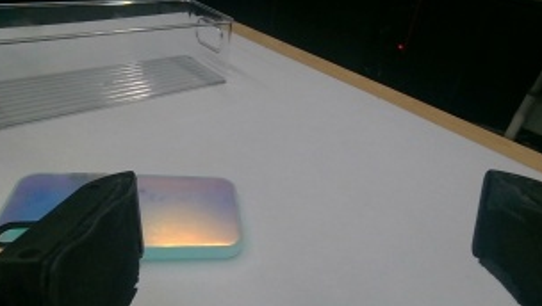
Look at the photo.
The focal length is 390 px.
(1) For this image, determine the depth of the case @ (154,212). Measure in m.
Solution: 0.254 m
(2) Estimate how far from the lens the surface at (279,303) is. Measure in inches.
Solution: 8.4 in
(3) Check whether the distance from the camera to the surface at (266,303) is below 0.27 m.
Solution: yes
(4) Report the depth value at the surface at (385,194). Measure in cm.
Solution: 31.6 cm
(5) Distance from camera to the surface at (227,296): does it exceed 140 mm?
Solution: yes
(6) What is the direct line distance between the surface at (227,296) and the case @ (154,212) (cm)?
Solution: 7.7 cm
